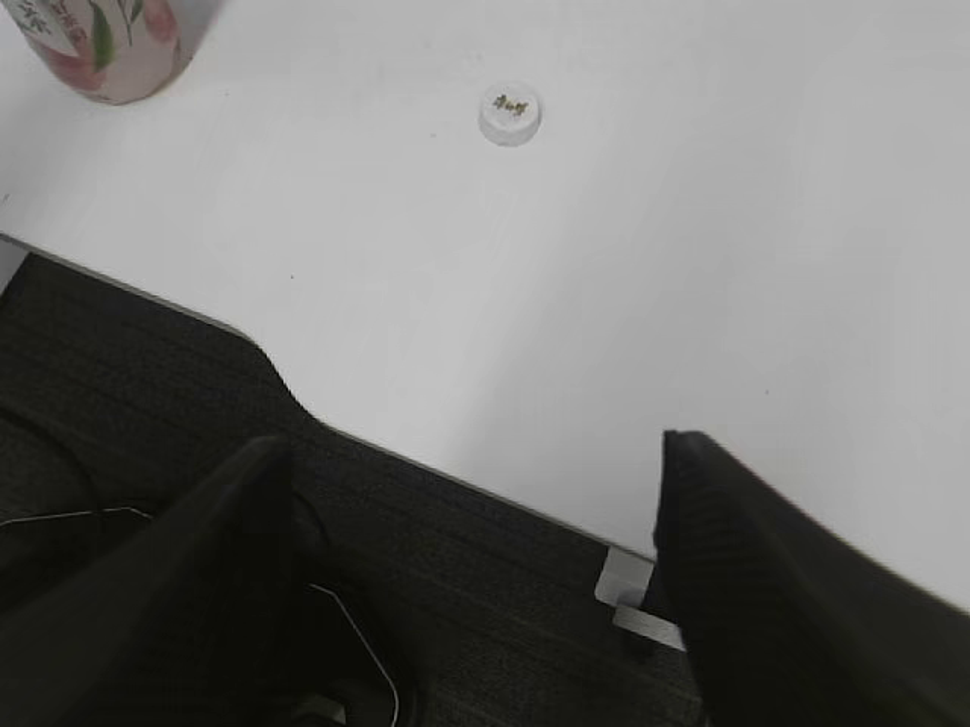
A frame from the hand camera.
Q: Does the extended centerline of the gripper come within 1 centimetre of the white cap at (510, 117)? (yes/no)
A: no
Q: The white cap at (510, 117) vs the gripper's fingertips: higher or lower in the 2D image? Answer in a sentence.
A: In the 2D image, the white cap at (510, 117) appears higher than the gripper's fingertips.
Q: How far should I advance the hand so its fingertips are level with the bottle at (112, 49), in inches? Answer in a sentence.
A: Looking down the gripper's axis, the fingertips are behind the bottle at (112, 49) by 10.1 inches.
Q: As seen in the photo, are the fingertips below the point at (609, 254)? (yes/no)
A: Yes.
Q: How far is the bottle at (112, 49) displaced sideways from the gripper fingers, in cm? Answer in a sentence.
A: The TCP must translate sideways to align with the bottle at (112, 49), by 15.7 centimetres left.
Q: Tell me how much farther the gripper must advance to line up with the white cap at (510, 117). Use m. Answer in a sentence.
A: Ignoring sideways offset, the white cap at (510, 117) is ahead of the fingertips along the tool axis by 0.261 metres.
